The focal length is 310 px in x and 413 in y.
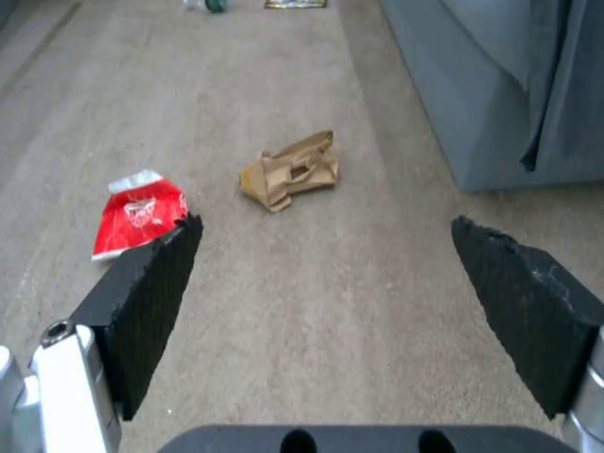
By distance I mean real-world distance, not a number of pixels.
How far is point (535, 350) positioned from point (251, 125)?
0.636m

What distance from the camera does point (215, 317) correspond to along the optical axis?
1.429 feet

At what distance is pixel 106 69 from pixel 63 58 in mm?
186

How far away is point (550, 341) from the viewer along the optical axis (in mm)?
79

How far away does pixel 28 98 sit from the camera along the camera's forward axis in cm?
80.6

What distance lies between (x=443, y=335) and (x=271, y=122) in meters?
0.460

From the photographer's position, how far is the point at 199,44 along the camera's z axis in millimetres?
891

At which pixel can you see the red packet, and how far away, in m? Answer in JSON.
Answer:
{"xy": [138, 211], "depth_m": 0.500}

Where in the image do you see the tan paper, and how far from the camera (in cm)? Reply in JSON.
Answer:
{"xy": [292, 172], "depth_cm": 52.8}

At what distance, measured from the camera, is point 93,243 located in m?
0.524

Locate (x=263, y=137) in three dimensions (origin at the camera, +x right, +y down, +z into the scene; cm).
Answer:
(-8.3, -14.3, 64.1)

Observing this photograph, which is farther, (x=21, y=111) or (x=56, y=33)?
(x=56, y=33)

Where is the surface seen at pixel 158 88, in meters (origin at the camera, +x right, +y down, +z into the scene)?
(-0.372, -0.270, 0.782)

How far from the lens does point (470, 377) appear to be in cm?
36.8

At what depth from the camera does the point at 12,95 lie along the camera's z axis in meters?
0.816

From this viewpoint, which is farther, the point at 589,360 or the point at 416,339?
the point at 416,339

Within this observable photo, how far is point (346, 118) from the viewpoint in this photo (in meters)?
0.652

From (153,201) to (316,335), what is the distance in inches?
12.44

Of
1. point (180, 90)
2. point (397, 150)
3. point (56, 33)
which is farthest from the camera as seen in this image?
point (56, 33)
